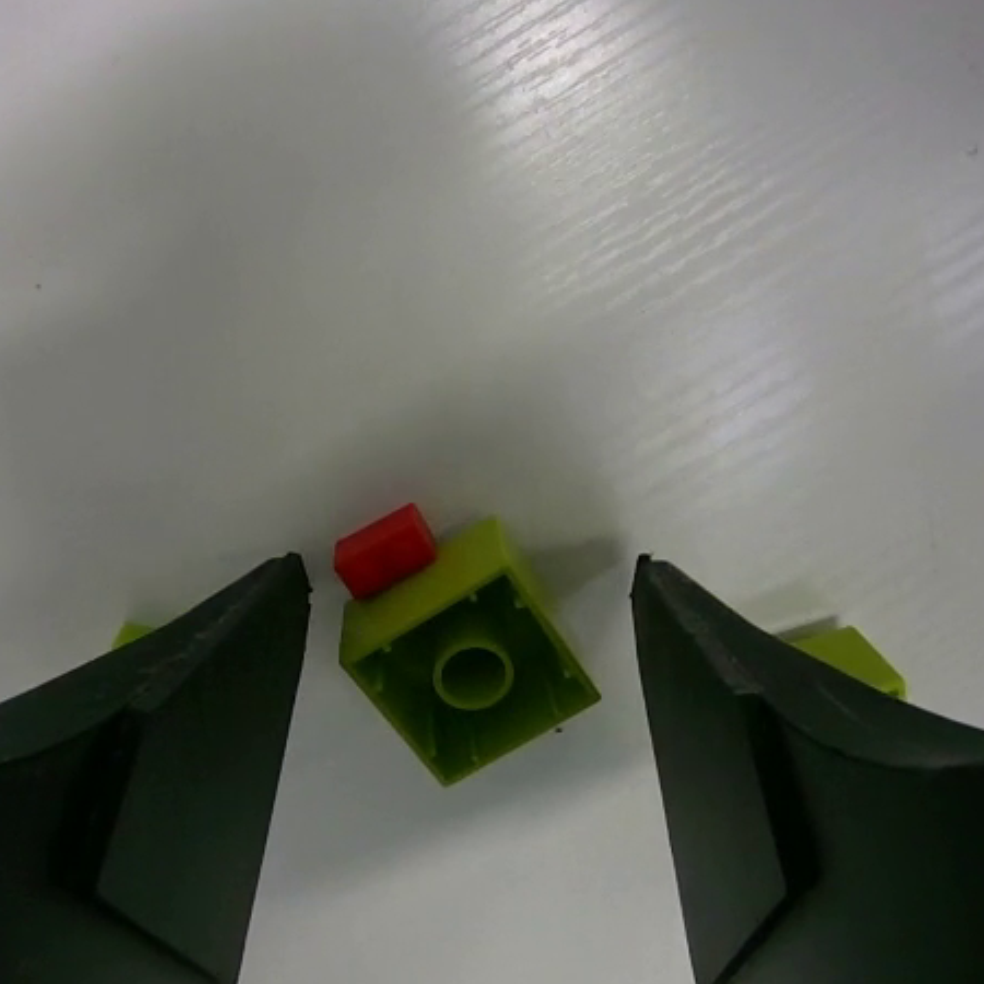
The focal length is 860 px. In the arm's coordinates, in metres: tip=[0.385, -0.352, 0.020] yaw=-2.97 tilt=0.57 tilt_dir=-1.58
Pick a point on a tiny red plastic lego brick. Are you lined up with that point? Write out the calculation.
Tiny red plastic lego brick: at (396, 545)
Spot straight below the gripper: (465, 575)
Error right in the image ≈ -0.011 m
Error up in the image ≈ 0.006 m
Image right, in the arm's axes = (cos(yaw), sin(yaw)) = (cos(-2.97), sin(-2.97)) = (-0.985, -0.171)
Image up, in the arm's axes = (-sin(yaw), cos(yaw)) = (0.171, -0.985)
Move = error right × image right + error up × image up = -0.011 × (-0.985, -0.171) + 0.006 × (0.171, -0.985) = (0.012, -0.004) m
Target = tip + move = (0.385, -0.352) + (0.012, -0.004) = (0.397, -0.356) m
Length of the move = √(0.012² + (-0.004)²) = 0.013 m
Lined up (within 0.02 m)? 0.013 < 0.02, so yes
